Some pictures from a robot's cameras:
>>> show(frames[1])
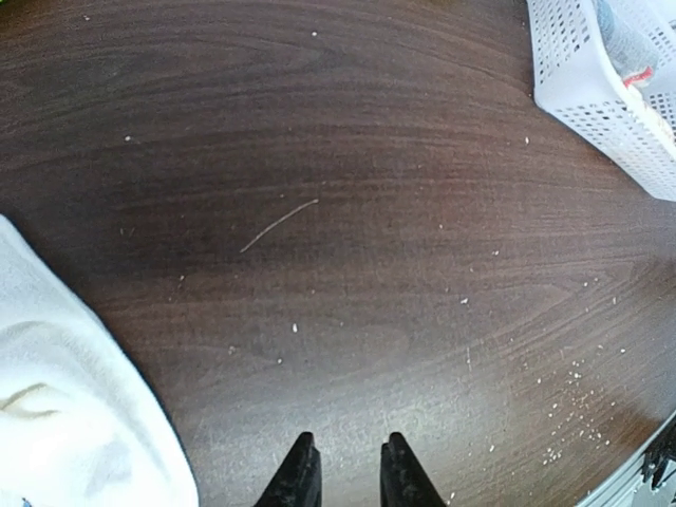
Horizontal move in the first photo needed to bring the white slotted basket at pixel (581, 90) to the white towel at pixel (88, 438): left.
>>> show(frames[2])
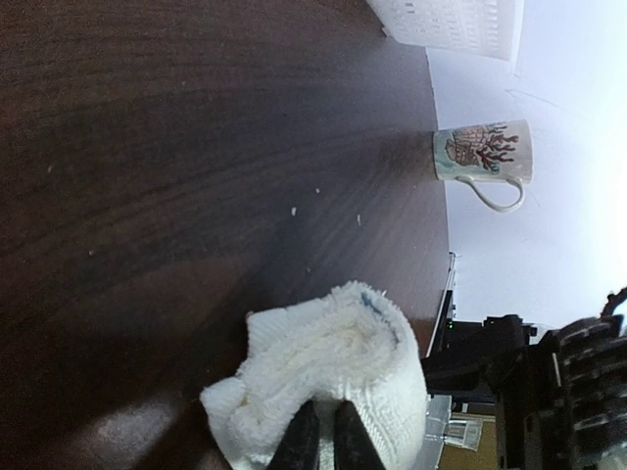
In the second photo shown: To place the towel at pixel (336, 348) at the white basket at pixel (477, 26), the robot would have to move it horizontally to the right in the image.
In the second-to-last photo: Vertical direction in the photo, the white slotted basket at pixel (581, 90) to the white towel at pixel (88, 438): down.
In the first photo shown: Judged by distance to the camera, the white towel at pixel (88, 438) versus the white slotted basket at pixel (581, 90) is closer.
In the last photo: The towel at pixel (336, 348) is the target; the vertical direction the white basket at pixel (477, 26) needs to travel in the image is down.
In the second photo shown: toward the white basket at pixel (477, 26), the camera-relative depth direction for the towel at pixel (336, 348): farther
